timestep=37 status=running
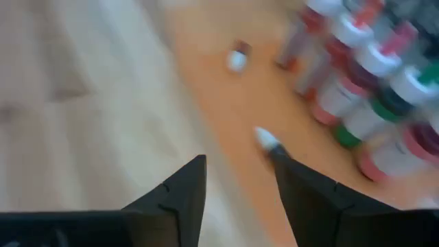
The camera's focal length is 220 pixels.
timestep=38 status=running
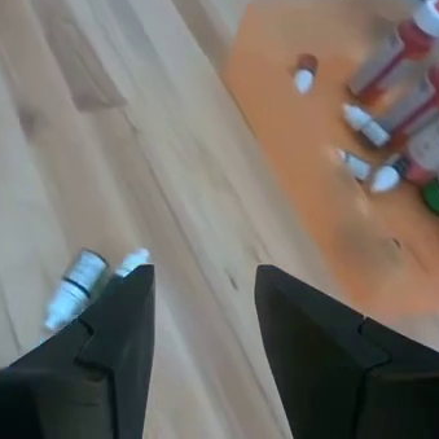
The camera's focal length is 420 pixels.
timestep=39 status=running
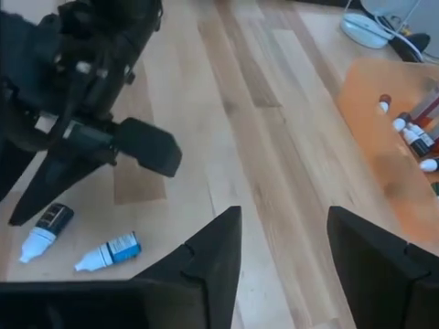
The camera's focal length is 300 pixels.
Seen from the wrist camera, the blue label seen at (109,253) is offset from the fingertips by 5 inches left.
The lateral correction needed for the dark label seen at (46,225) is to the left.
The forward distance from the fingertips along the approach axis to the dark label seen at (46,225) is 4 inches.
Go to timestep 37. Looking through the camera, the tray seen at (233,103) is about 10 inches away.
